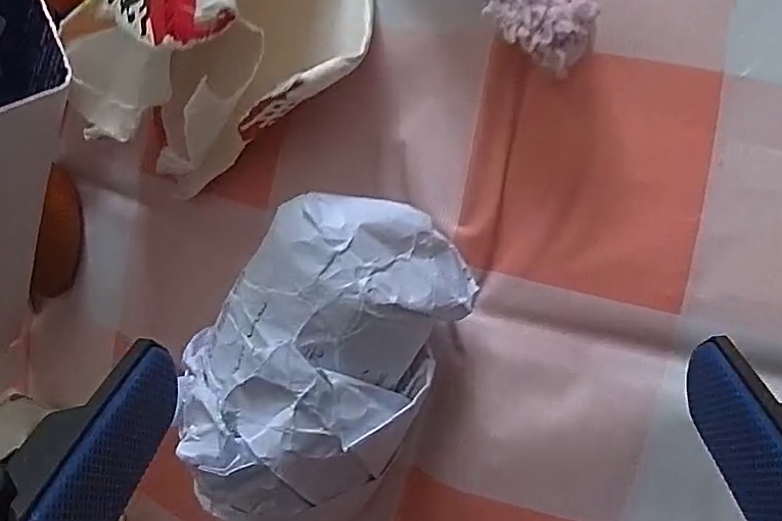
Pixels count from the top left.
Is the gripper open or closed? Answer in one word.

Open

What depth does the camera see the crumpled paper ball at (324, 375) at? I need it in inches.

Roughly 4.7 inches.

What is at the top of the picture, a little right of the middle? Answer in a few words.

A fuzzy, pale purple object

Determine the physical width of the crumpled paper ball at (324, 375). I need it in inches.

Roughly 1.9 inches.

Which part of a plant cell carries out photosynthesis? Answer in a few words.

The chloroplast

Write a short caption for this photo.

Gripper over crumpled paper on checked cloth

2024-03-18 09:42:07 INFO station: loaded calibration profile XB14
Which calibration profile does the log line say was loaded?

The log line says calibration profile XB14 was loaded.

